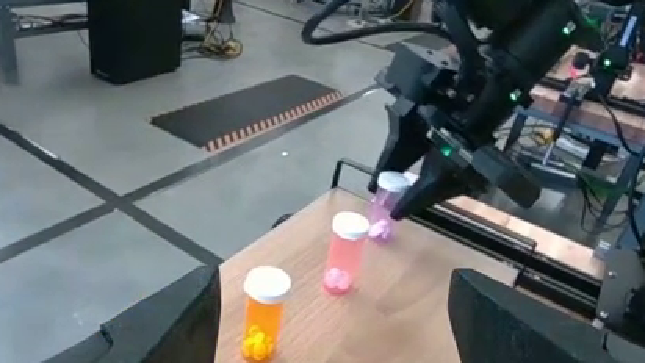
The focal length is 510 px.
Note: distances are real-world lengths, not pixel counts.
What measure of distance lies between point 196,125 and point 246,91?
27.81 inches

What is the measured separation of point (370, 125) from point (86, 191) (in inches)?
72.07

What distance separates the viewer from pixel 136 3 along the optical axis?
123.63 inches

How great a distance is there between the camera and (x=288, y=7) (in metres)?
5.75

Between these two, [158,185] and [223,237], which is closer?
[223,237]

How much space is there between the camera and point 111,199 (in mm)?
2126

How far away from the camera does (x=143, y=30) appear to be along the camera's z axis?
325.2cm

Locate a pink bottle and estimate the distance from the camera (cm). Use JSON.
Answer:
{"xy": [385, 208], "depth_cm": 46.1}

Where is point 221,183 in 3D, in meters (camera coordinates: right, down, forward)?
(-0.483, 0.012, 2.399)

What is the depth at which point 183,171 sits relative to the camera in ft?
8.02

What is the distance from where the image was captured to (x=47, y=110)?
9.045 ft

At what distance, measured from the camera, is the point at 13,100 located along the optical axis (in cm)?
277.2

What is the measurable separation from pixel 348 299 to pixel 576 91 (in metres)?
1.43

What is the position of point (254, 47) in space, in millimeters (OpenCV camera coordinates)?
(-591, -1148, 4392)

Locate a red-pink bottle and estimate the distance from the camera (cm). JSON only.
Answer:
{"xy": [343, 251], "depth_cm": 38.0}

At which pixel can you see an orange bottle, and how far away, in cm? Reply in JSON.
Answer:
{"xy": [262, 312], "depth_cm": 30.5}

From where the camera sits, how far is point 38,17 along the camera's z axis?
3374 millimetres

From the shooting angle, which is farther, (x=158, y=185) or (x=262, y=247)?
(x=158, y=185)

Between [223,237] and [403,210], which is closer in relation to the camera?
[403,210]

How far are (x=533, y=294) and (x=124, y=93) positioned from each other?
296.3 cm
